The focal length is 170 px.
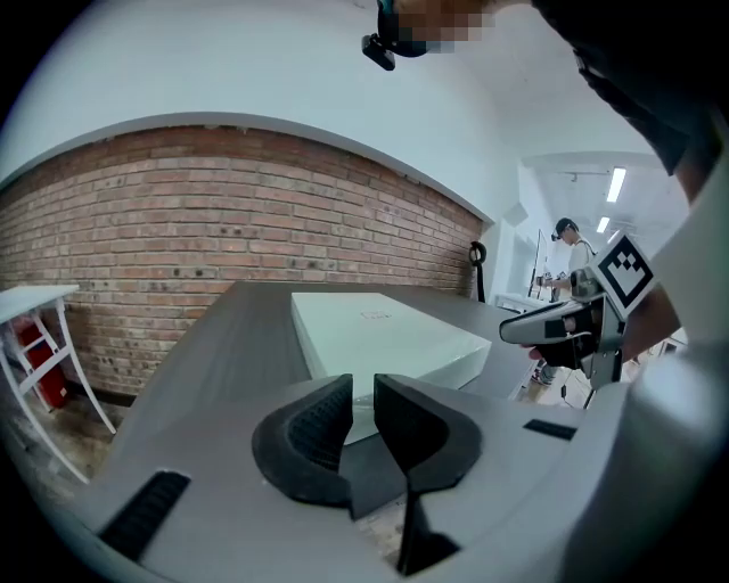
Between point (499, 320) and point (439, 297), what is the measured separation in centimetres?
32.2

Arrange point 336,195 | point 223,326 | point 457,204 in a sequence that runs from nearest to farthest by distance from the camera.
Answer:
point 223,326
point 336,195
point 457,204

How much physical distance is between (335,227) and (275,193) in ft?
1.04

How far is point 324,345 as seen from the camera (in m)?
0.17

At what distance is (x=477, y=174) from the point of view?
1064mm

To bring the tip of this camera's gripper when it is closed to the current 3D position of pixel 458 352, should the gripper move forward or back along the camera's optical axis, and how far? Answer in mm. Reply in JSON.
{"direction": "forward", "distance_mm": 63}

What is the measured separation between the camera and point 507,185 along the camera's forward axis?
1178mm

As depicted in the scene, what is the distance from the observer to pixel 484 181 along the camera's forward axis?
3.686 ft

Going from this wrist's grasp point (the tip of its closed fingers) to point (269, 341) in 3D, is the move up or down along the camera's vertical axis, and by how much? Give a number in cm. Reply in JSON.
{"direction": "down", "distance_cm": 3.5}

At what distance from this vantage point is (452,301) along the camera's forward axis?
799mm

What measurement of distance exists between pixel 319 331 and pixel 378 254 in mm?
800

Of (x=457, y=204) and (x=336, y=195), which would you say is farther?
(x=457, y=204)

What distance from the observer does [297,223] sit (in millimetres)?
716

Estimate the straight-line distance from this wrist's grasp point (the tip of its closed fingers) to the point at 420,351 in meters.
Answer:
0.08

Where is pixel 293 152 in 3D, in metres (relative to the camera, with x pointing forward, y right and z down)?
(0.621, -0.332, -0.623)

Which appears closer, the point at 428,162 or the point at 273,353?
the point at 273,353

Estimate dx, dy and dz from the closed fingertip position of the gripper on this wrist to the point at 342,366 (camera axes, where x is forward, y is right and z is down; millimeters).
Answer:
(32, -29, 14)

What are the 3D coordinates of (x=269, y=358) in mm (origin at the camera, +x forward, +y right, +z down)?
(221, -142, 101)

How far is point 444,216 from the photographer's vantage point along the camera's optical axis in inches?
45.52

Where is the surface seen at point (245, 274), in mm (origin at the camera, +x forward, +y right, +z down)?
(651, -523, -62)

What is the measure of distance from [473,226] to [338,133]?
4.407ft

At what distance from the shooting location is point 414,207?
1004 millimetres

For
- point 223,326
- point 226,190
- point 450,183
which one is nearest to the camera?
point 223,326

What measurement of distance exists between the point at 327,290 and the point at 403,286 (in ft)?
1.77

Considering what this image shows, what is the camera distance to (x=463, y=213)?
125.6cm

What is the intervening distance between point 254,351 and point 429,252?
3.818ft

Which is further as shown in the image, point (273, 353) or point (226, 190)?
point (226, 190)
